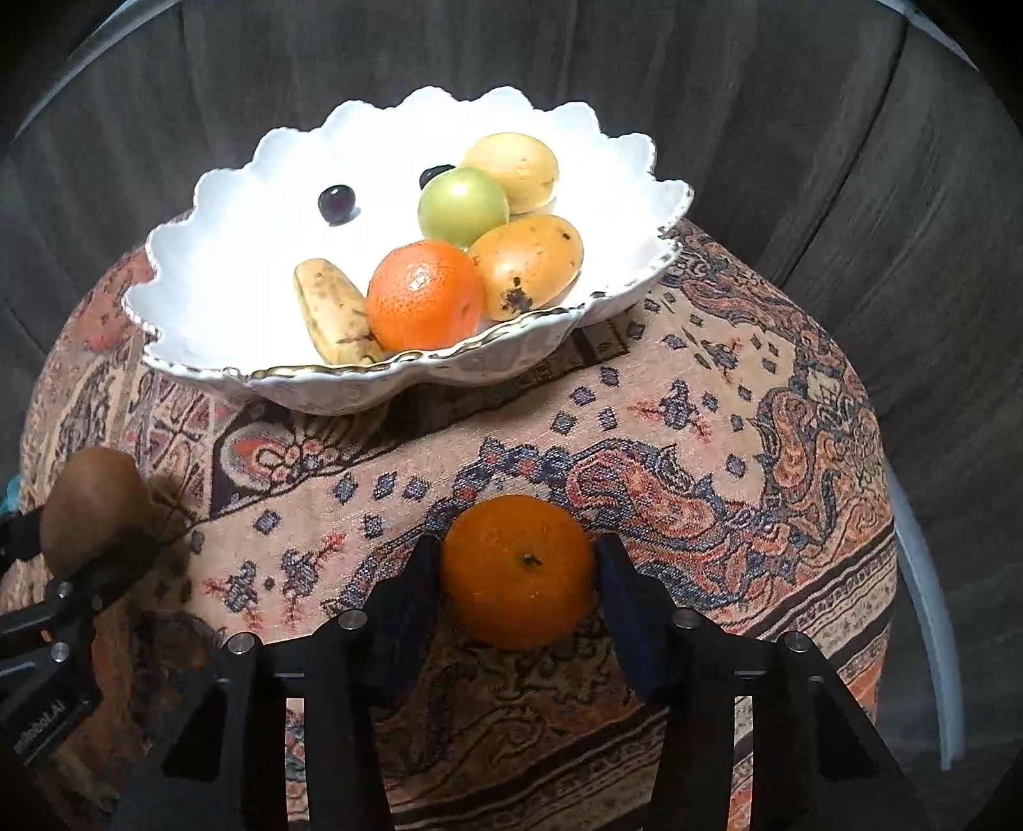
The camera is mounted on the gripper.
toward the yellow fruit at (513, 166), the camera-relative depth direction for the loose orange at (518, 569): farther
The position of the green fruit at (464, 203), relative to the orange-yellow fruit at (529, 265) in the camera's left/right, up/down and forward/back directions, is 3.0 centimetres left, 4.5 centimetres up and 1.9 centimetres forward.
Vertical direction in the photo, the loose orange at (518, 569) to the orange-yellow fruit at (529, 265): up.
